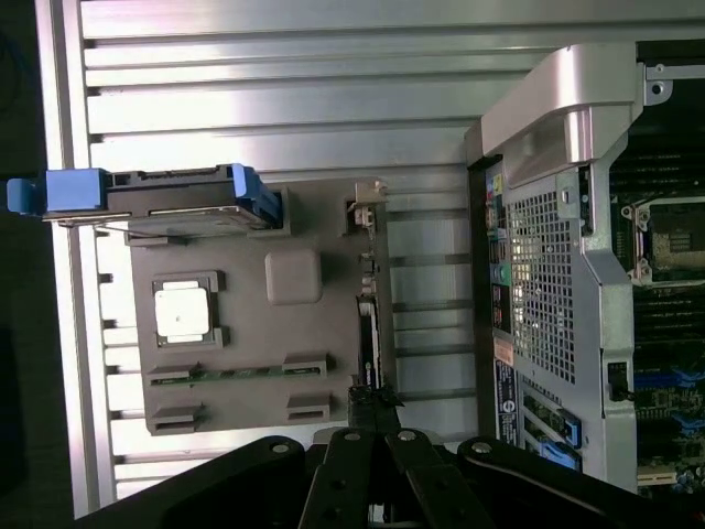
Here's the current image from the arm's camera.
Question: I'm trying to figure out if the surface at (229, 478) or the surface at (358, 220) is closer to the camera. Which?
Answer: the surface at (229, 478)

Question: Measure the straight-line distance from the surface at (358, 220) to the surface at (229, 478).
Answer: 9.6 inches

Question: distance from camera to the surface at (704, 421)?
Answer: 14.6 inches

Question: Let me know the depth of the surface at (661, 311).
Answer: 14.4 inches

